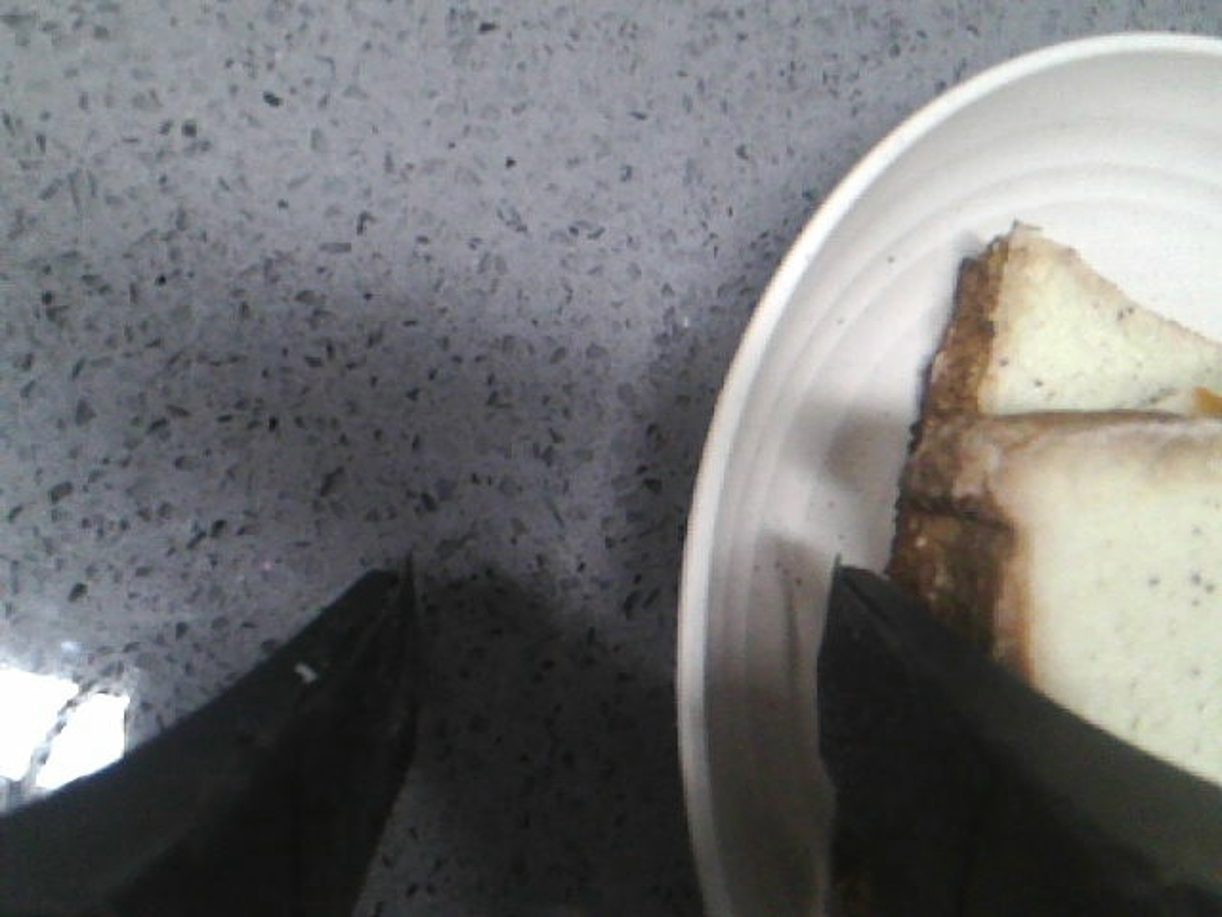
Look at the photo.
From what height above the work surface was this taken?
~5.1in
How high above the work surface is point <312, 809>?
~1.5in
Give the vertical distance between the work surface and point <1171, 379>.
~0.9in
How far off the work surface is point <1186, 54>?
~1.0in
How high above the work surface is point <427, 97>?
~0.0in
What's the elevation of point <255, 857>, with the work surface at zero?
~1.8in
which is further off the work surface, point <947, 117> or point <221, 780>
Point <221, 780>
